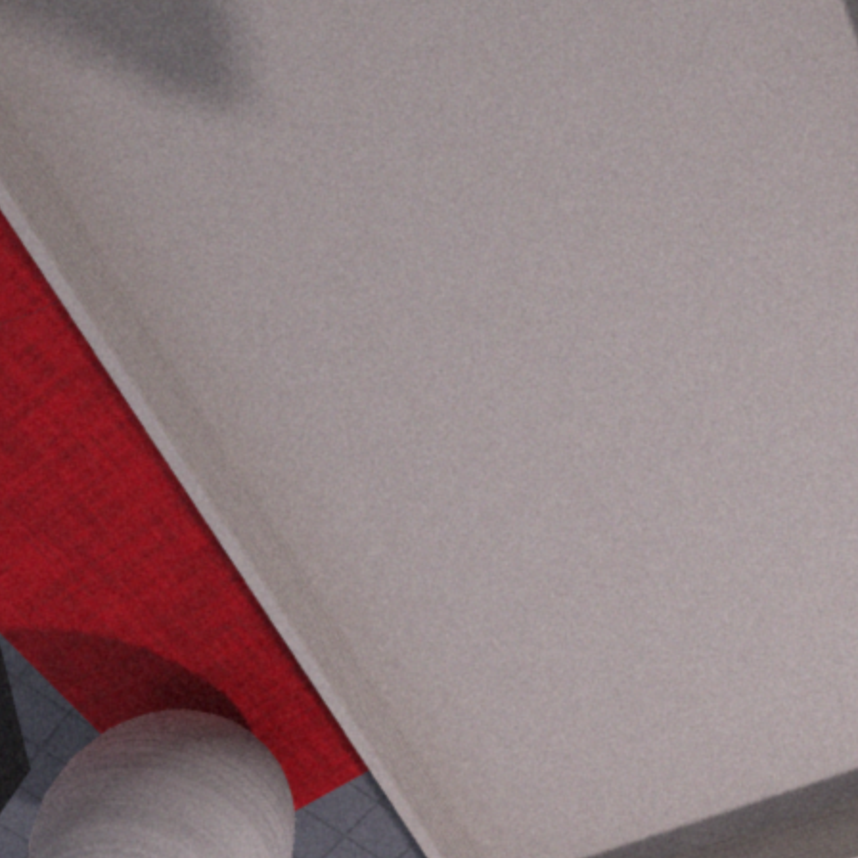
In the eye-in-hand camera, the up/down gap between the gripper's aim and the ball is 105 mm down.
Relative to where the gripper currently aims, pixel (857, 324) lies 80 mm to the right and 4 mm up.
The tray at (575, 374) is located 140 mm from the end effector's fingertips.
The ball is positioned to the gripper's left.
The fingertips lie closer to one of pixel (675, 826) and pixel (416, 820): pixel (416, 820).
